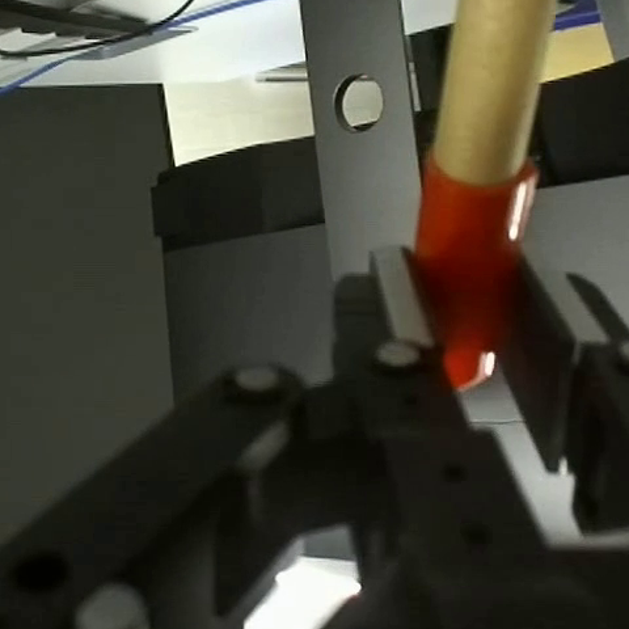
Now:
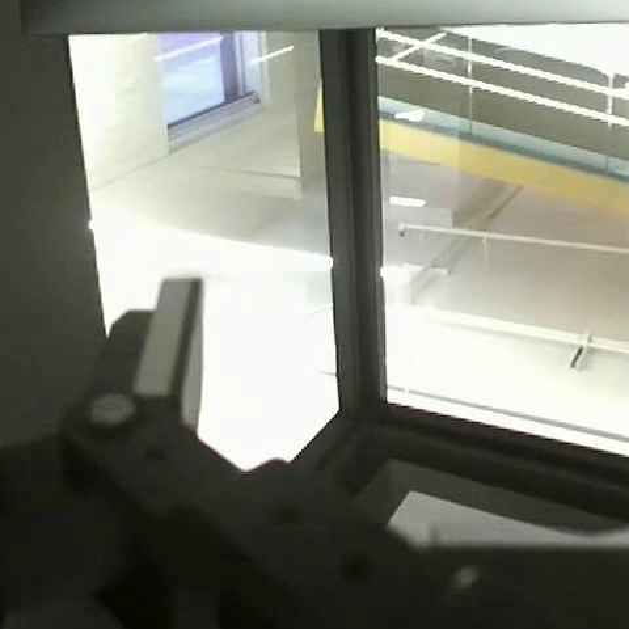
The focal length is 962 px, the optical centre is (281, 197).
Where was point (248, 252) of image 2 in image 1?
hidden
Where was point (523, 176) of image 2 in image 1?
out of view
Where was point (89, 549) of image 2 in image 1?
on the gripper
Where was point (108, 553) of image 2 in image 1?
on the gripper
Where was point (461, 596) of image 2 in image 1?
on the gripper
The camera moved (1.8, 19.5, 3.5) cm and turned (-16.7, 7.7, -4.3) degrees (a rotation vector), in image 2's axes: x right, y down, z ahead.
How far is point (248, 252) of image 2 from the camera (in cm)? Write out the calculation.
Same point in image 1: hidden, so can't triangulate
Estimated depth ~ 396.5 cm
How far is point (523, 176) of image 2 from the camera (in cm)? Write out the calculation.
Same point in image 1: out of view, so can't triangulate
Estimated depth ~ 455.8 cm
